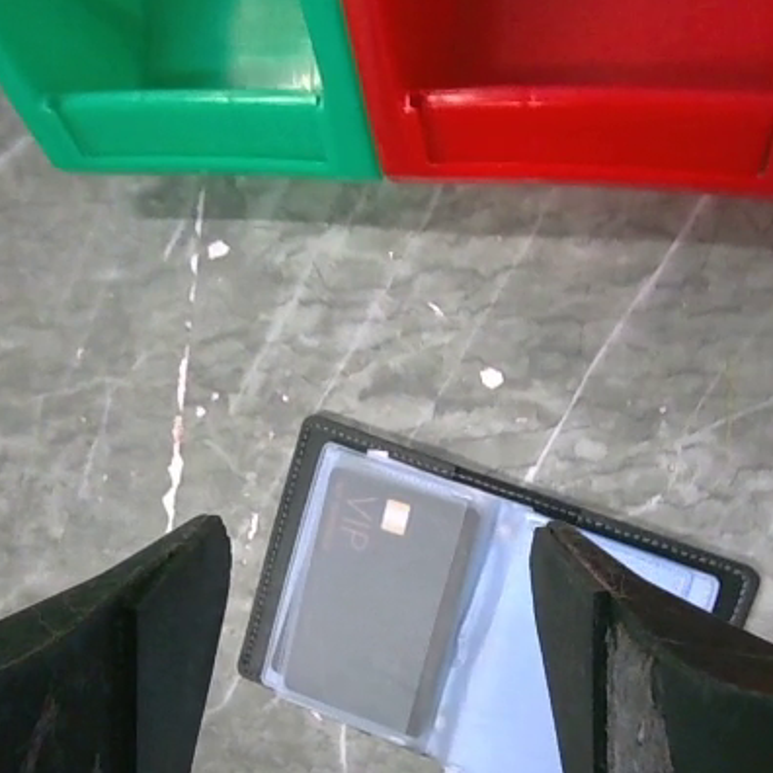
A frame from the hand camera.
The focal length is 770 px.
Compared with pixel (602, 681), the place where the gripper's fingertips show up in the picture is higher.
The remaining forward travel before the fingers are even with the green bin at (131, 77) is 7.7 inches.
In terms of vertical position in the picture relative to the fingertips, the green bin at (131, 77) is further up.
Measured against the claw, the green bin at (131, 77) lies left.
